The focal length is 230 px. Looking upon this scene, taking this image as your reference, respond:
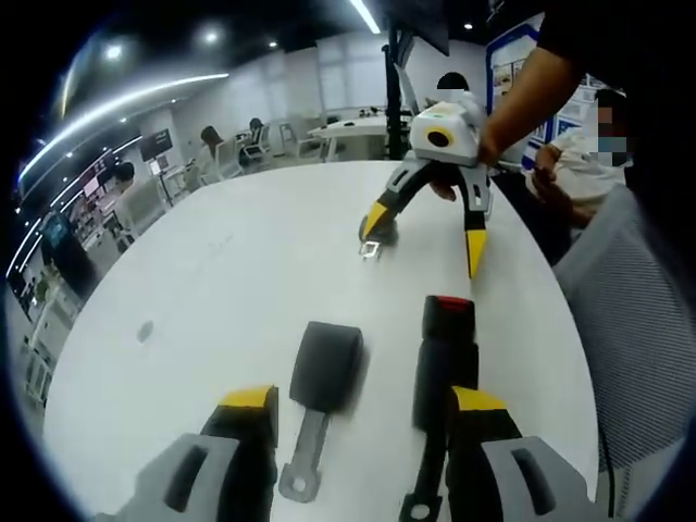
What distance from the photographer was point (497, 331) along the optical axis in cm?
20.7

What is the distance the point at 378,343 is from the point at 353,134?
2074mm

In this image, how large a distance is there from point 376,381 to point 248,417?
0.441 feet

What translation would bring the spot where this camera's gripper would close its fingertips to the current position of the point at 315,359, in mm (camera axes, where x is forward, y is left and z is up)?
(64, 38, -7)

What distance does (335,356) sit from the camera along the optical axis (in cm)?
18.1

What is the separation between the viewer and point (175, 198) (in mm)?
2622

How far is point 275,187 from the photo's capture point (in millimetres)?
574

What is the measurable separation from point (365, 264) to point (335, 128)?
6.743 feet

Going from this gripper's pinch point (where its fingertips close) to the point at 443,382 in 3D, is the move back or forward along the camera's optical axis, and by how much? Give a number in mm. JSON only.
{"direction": "forward", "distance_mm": 36}

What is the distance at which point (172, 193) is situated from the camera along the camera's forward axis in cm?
260.5

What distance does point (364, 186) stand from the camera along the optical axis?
49.9cm

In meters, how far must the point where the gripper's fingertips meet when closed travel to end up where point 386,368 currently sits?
0.085

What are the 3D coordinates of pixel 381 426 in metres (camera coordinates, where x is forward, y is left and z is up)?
(0.156, -0.018, -0.118)

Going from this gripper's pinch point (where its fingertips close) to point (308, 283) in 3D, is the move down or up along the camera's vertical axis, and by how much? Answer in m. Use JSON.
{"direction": "up", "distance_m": 0.054}

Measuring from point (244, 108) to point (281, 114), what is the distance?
0.902 metres

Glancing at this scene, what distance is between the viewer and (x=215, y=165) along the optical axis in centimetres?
197.8

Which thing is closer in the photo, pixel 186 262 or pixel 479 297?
pixel 479 297

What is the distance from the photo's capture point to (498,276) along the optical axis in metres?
0.262

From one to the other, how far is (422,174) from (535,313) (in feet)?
0.725

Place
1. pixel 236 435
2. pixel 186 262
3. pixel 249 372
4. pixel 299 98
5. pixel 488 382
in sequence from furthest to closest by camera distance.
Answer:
pixel 299 98 → pixel 186 262 → pixel 249 372 → pixel 488 382 → pixel 236 435

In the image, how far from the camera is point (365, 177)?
0.546 metres

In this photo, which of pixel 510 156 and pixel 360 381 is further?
pixel 510 156

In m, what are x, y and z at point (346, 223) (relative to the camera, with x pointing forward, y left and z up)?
(0.381, 0.020, 0.094)

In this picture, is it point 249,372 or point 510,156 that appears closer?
point 249,372

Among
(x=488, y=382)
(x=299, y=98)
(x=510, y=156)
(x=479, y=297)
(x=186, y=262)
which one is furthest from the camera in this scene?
(x=299, y=98)

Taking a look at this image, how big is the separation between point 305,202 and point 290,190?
108mm

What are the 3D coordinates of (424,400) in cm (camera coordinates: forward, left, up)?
(15.0, -5.0, -9.1)
